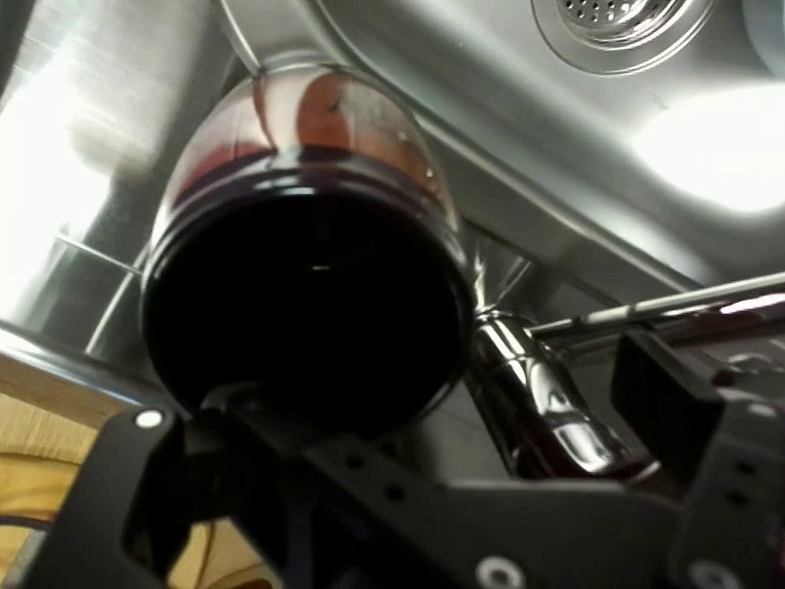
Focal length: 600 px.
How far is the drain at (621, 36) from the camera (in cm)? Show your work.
Real span ≈ 9.1 cm
Endpoints: (543, 36), (692, 36)
Span in the image = 692 - 543 = 149 px
Distance from the camera = focal length · real span / span in the image = 600 · 9.1 / 149 = 36.6 cm
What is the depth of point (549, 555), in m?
0.082
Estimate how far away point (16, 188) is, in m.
0.250
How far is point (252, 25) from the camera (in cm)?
21.8
